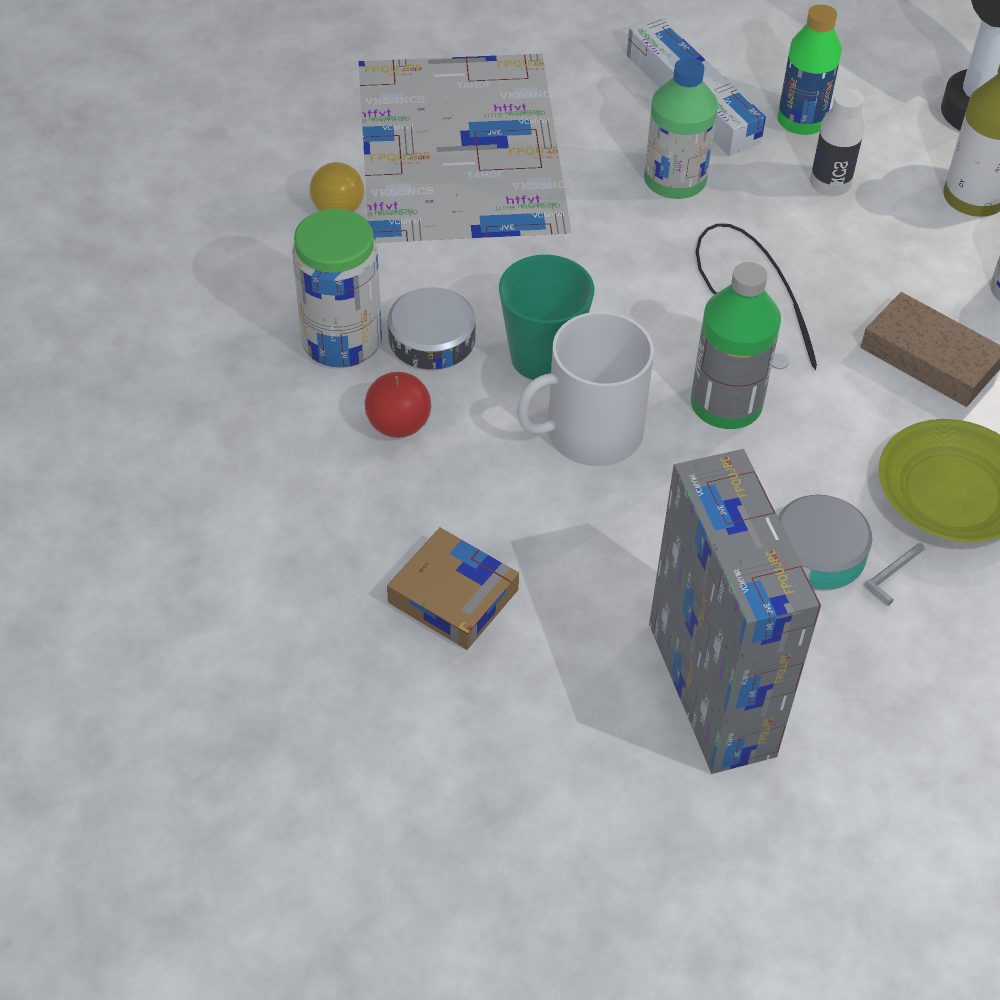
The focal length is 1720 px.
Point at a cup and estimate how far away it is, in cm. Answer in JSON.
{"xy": [541, 299], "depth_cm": 166.4}
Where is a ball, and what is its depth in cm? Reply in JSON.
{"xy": [336, 187], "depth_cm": 175.1}
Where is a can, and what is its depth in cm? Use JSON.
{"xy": [431, 328], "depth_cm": 165.2}
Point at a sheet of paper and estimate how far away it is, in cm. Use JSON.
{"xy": [460, 149], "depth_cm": 186.4}
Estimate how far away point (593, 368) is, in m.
1.62
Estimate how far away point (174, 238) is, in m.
1.77
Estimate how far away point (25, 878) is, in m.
1.33
